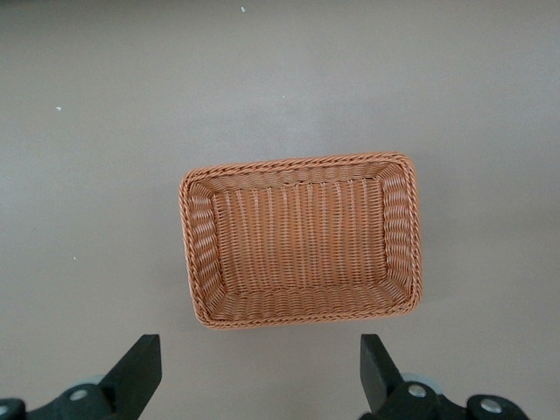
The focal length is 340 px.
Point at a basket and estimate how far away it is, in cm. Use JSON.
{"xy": [294, 241], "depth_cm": 55.6}
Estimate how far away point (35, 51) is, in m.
0.531
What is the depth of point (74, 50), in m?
0.530
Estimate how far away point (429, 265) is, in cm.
56.3
